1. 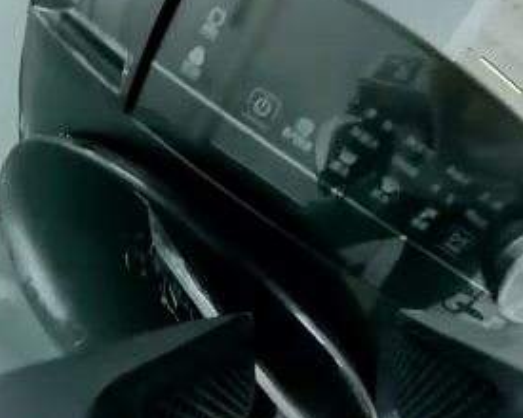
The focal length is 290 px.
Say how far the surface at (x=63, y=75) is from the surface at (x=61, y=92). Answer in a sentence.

As the crow flies, the surface at (x=63, y=75) to the surface at (x=61, y=92) is 15 millimetres.

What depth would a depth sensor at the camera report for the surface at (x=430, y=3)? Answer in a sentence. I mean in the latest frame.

From where the picture was taken, the surface at (x=430, y=3) is about 977 millimetres away.

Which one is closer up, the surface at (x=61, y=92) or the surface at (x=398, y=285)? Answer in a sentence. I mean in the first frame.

Of the surface at (x=398, y=285) and the surface at (x=61, y=92), the one nearer the lens is the surface at (x=398, y=285).

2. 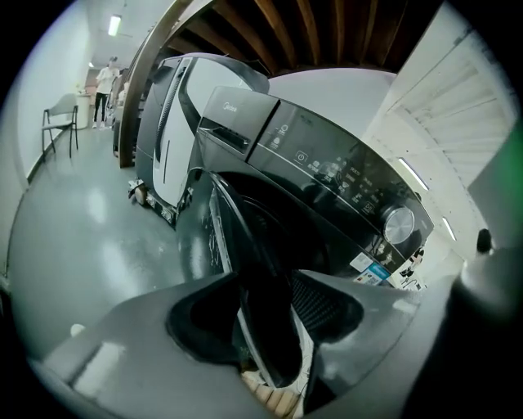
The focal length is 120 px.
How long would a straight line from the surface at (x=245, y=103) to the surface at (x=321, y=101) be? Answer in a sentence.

The actual distance between the surface at (x=245, y=103) and the surface at (x=321, y=101) is close to 136 millimetres.

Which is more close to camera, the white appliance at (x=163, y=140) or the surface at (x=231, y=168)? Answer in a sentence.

The white appliance at (x=163, y=140) and the surface at (x=231, y=168) differ in depth, and the closer of them is the surface at (x=231, y=168).

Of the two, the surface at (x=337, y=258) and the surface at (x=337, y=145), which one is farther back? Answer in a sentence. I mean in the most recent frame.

Of the pair the surface at (x=337, y=258) and the surface at (x=337, y=145), the one farther out is the surface at (x=337, y=258).

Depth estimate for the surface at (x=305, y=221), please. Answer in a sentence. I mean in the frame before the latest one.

From the lens, the surface at (x=305, y=221) is about 169 millimetres away.

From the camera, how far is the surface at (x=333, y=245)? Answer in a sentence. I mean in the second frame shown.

The image puts the surface at (x=333, y=245) at a depth of 198 millimetres.

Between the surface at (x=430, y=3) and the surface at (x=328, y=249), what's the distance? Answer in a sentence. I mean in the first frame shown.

The segment joining the surface at (x=430, y=3) and the surface at (x=328, y=249) has a length of 1463 millimetres.

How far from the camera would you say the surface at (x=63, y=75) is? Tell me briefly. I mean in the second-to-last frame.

The scene depth at the surface at (x=63, y=75) is 208 millimetres.

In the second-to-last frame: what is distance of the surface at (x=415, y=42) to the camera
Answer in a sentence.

From the lens, the surface at (x=415, y=42) is about 109 millimetres away.

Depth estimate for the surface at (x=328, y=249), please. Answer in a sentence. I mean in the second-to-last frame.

The distance between the lens and the surface at (x=328, y=249) is 172 millimetres.

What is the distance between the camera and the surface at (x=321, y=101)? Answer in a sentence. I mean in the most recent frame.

The surface at (x=321, y=101) has a depth from the camera of 149 millimetres.

